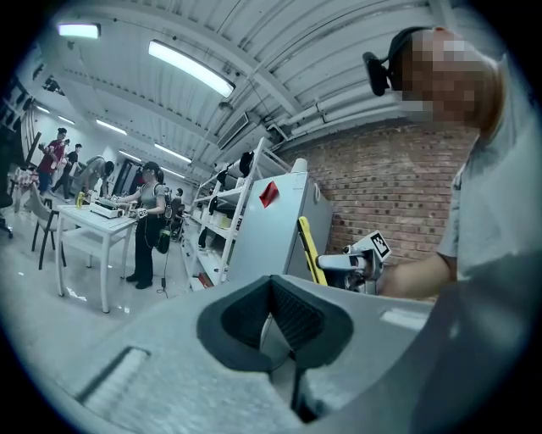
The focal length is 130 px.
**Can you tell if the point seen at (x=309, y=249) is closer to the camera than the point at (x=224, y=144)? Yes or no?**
yes

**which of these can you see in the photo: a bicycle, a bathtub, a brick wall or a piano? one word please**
bricks

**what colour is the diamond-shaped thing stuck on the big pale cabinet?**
red

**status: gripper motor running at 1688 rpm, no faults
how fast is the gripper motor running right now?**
the gripper motor is running at 1688 rpm.

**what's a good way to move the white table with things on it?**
clear it first, then lift both ends

